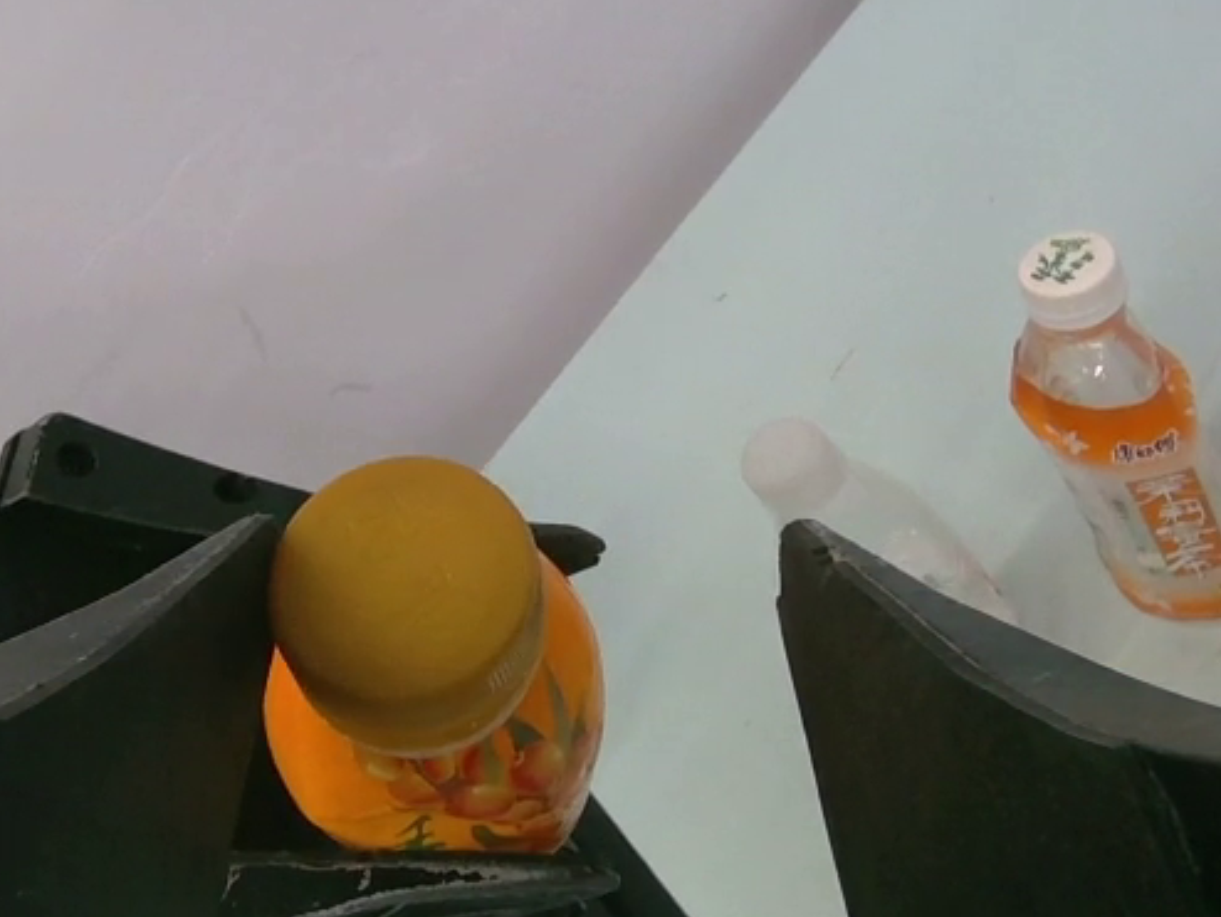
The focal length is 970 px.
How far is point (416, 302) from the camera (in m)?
0.81
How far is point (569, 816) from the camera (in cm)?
17.6
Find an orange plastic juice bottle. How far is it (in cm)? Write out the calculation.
Pixel: (1103, 394)
Edges: (1060, 471), (1193, 395)
Size in the image = sqrt((1193 - 1060)^2 + (471 - 395)^2) = 153 px
Physical size ≈ 5.0 cm
Depth = focal length * physical size / size in the image = 970 * 5.0 / 153 = 31.7 cm
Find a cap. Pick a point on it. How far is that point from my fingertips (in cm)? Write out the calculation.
Where the fingertips would meet: at (526, 541), depth ≈ 14.9 cm
Cap: at (406, 567), depth ≈ 13.5 cm
Ahead = object depth - fingertip depth = 13.5 - 14.9 = -1.4 cm
Right of the fingertips ≈ -1.7 cm
Down from the fingertips ≈ 0.2 cm
Total distance = sqrt(ahead^2 + right^2 + down^2) = sqrt((-1.4)^2 + (-1.7)^2 + 0.2^2) = 2.2 cm
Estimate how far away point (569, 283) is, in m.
0.87
